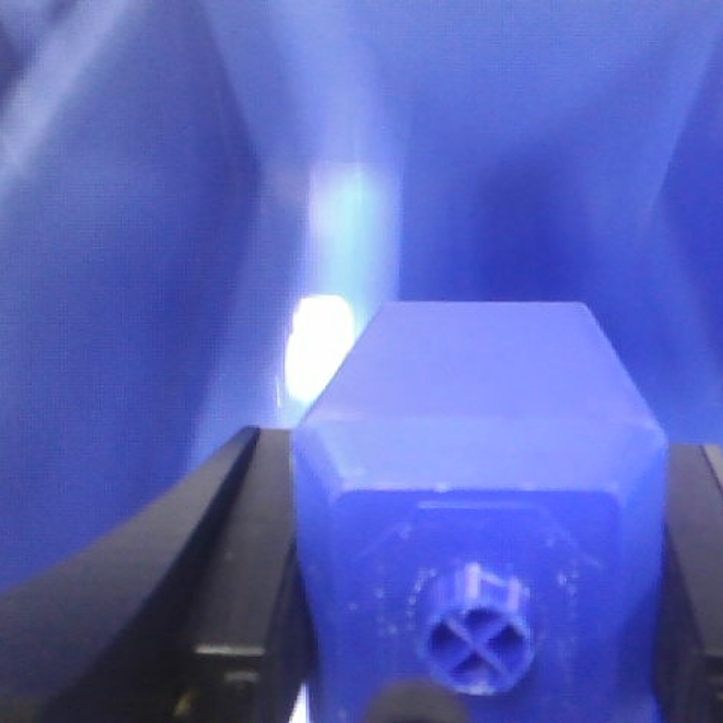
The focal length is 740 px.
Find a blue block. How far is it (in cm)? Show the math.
Position in the image: (479, 455)
Edges: (298, 512), (661, 512)
Apparent size = 661 − 298 = 363 px
Physical size ≈ 4.1 cm
Distance = focal length × physical size / apparent size = 740 × 4.1 / 363 = 8.4 cm
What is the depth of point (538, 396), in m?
0.091
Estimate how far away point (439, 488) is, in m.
0.077
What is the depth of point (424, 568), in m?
0.080
